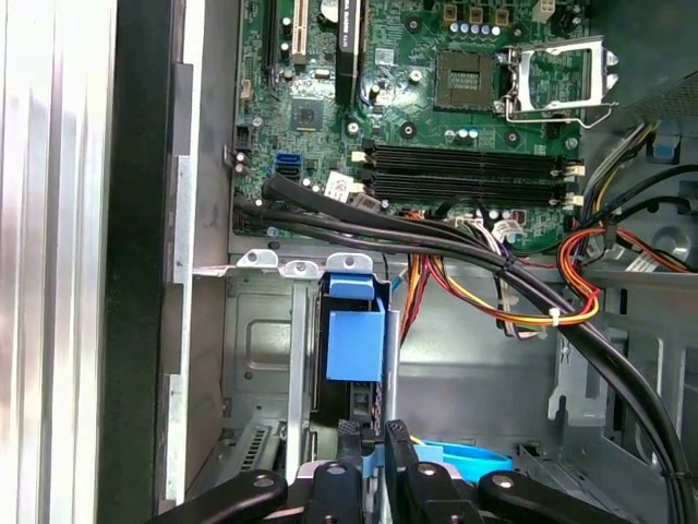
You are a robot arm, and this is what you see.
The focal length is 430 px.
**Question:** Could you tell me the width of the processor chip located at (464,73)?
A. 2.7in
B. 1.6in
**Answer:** B

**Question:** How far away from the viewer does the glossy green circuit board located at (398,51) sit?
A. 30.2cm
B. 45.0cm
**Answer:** A

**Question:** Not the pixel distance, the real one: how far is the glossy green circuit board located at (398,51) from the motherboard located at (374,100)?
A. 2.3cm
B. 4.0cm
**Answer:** B

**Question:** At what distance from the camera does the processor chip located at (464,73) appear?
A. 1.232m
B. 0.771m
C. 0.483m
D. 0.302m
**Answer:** D

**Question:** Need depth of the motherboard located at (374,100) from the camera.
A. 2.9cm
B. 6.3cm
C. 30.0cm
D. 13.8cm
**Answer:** C

